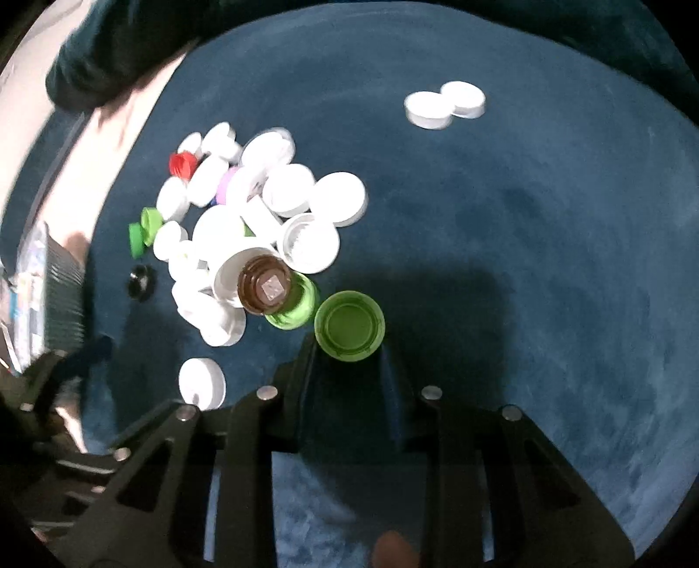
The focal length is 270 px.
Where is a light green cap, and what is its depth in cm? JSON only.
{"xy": [349, 326], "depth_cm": 11.3}
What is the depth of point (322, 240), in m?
0.135
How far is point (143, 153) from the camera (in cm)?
23.0
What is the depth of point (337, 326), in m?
0.113
